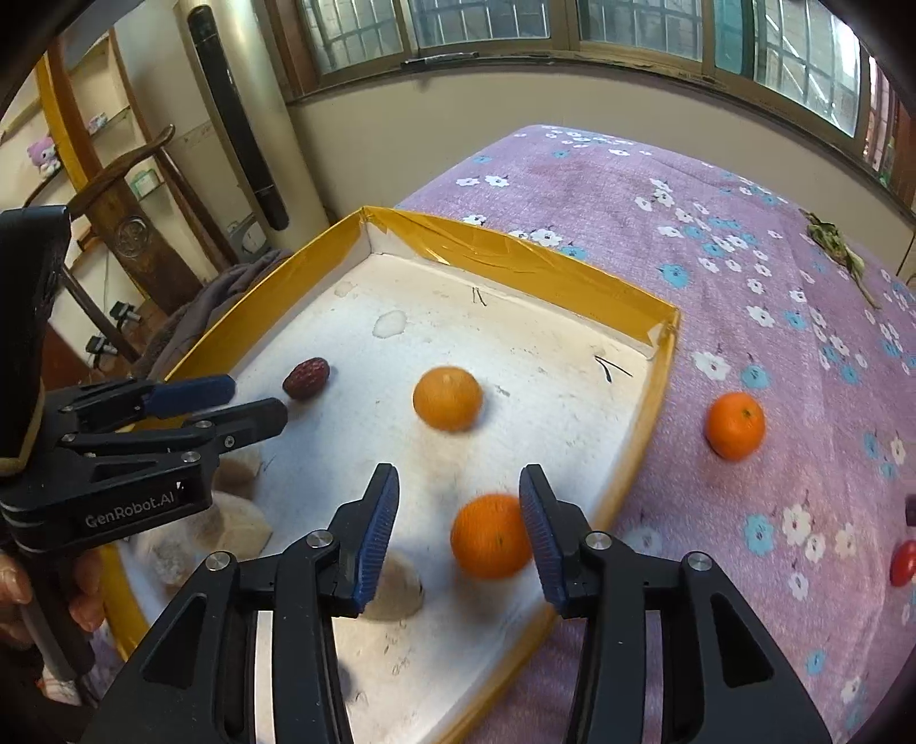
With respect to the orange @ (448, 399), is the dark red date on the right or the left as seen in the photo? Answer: Left.
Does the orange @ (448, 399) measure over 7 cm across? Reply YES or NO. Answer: NO.
